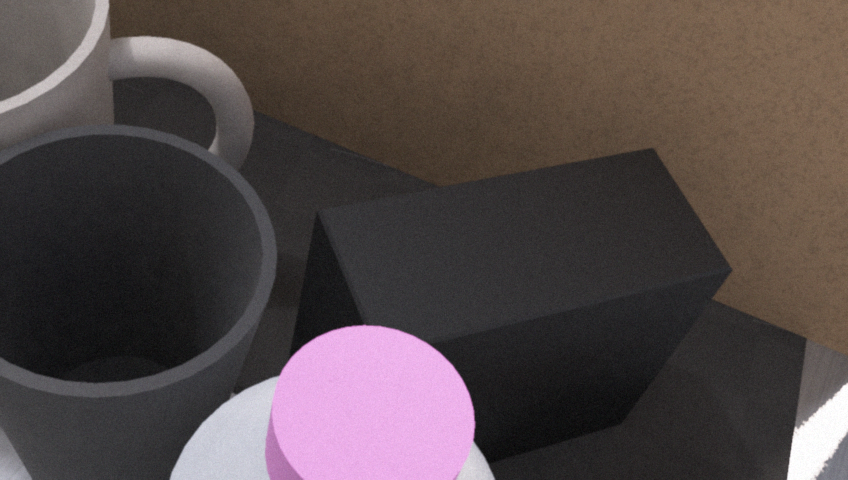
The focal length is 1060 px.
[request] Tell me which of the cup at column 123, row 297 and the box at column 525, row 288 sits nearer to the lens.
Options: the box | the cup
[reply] the box
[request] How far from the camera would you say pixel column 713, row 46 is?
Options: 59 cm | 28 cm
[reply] 28 cm
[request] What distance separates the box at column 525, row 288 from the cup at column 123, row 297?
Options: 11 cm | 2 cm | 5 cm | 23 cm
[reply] 11 cm
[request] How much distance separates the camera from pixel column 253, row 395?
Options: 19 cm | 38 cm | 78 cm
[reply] 19 cm
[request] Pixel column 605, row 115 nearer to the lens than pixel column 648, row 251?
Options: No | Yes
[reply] No
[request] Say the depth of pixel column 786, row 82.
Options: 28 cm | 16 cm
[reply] 28 cm
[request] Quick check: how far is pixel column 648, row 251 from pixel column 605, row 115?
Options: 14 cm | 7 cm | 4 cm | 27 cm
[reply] 7 cm
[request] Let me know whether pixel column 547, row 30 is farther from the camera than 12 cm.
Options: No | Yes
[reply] Yes
